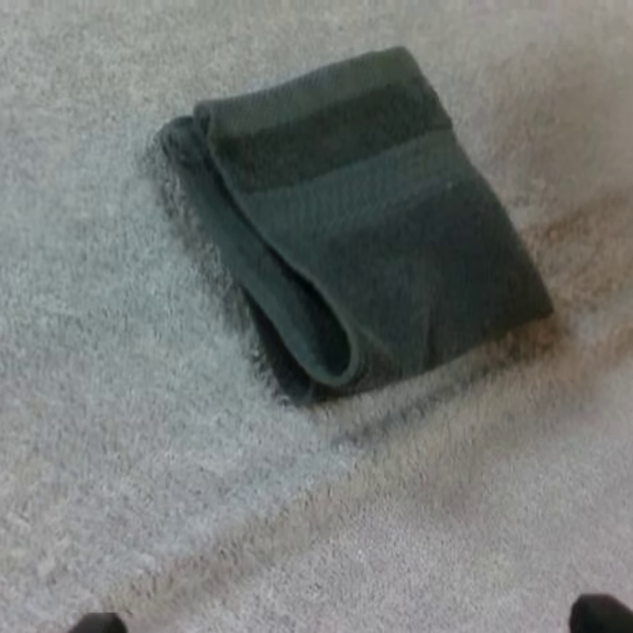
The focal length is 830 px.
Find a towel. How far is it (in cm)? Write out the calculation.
Location: (376, 259)
Edges: (287, 82), (428, 368)
Span in the image = √((428 − 287)² + (368 − 82)²) = 319 px
Physical span ≈ 13.9 cm
Distance = focal length × physical span / span in the image = 830 × 13.9 / 319 = 36.2 cm
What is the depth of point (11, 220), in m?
0.292
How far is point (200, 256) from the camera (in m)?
0.322
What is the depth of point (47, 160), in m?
0.307
